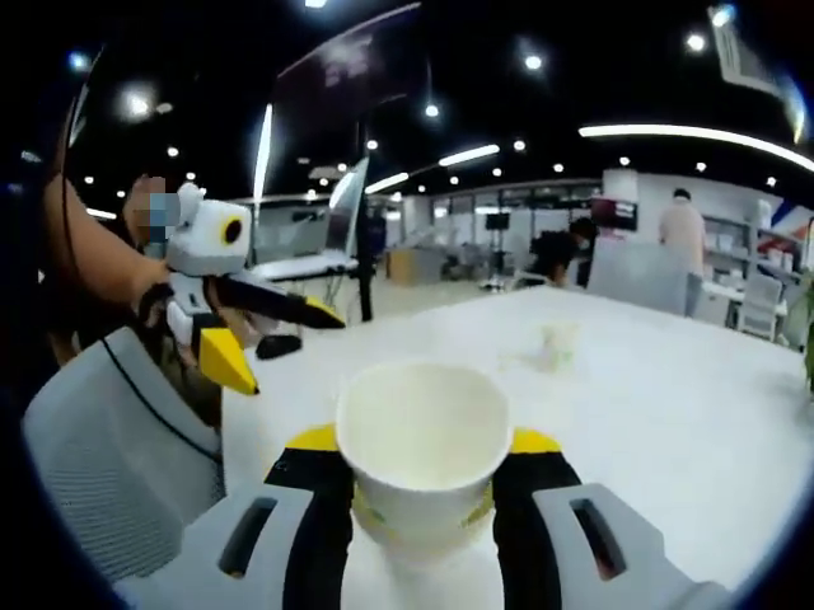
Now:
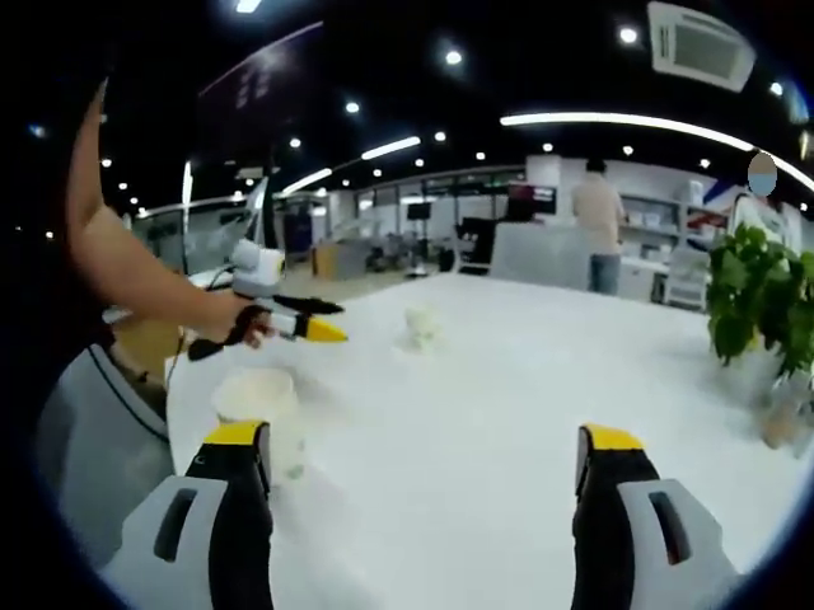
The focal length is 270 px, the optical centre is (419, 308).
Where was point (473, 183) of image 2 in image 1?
[549, 196]
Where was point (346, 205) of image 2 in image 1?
[421, 211]
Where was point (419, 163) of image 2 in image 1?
[496, 172]
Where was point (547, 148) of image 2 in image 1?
[624, 161]
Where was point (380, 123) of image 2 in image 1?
[460, 128]
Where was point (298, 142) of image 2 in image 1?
[375, 144]
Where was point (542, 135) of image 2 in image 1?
[620, 148]
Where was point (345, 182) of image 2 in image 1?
[421, 188]
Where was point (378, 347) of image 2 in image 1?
[502, 365]
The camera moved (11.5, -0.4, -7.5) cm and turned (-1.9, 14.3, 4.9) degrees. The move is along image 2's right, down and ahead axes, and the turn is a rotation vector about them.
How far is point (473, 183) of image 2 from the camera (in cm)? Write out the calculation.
Same point in image 1: (549, 196)
Lens distortion: too large to triangulate
Depth ≈ 540.7 cm
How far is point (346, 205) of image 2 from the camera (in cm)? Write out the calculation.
Same point in image 1: (421, 211)
Lens distortion: too large to triangulate
Depth ≈ 556.0 cm
